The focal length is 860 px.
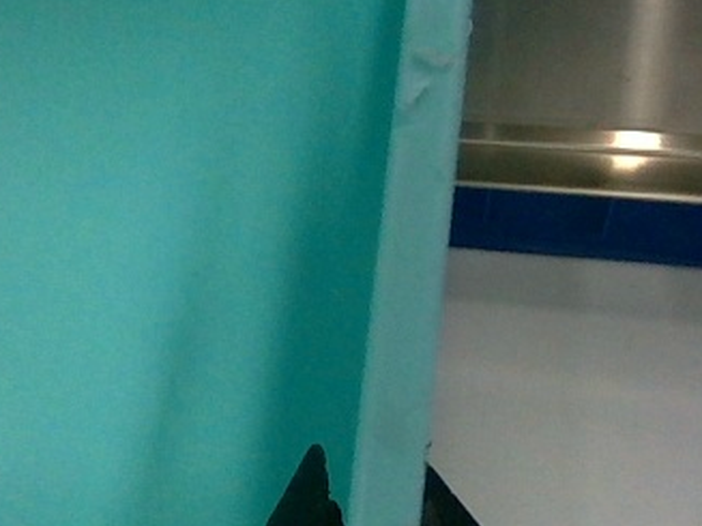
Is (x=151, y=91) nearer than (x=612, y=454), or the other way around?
(x=151, y=91)

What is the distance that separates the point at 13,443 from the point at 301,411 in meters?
0.05

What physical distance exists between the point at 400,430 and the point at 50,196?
110 millimetres

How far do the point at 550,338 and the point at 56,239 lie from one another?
0.30 m

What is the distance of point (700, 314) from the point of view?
1.390 ft

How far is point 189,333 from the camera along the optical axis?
15.9 centimetres

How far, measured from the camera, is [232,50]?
16.7 centimetres

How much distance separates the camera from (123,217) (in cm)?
16.4

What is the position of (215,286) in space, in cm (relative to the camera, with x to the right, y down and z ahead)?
(-2.5, 0.4, 16.0)

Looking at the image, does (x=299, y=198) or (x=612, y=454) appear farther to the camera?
(x=612, y=454)

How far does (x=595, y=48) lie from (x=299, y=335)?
0.687 feet

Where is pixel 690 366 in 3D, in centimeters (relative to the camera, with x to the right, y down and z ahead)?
(15.2, 4.6, 40.4)

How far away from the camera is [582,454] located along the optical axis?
376mm

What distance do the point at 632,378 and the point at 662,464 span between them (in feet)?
0.14

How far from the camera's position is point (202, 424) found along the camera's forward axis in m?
0.15

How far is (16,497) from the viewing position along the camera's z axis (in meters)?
0.16

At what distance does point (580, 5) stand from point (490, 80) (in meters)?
0.04

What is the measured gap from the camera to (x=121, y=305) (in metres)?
0.16

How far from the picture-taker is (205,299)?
0.525 ft

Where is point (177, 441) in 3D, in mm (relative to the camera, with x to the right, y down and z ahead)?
(-31, 32, 155)

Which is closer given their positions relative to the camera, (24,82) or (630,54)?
(24,82)
